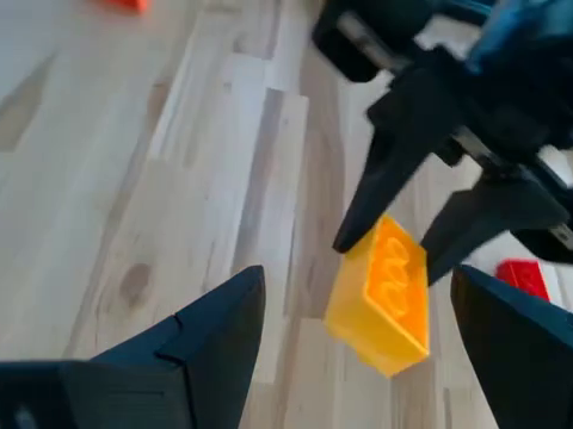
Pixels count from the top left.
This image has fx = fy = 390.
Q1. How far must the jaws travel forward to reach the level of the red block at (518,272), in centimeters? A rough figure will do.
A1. 22 centimeters

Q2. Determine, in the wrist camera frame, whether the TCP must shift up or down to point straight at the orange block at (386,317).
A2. down

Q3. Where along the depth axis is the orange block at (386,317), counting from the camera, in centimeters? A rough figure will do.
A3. 12 centimeters

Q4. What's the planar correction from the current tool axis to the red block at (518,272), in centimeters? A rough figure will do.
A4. right: 17 centimeters, down: 12 centimeters

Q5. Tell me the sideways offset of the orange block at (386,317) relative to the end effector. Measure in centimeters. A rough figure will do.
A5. right: 1 centimeter

